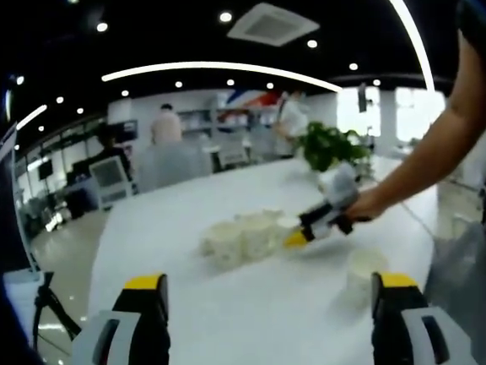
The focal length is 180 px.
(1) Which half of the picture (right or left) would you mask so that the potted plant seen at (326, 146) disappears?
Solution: right
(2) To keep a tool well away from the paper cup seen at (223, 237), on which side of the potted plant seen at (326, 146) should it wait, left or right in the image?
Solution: right
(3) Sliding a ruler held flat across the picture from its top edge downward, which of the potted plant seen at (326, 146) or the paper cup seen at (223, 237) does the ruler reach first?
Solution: the potted plant
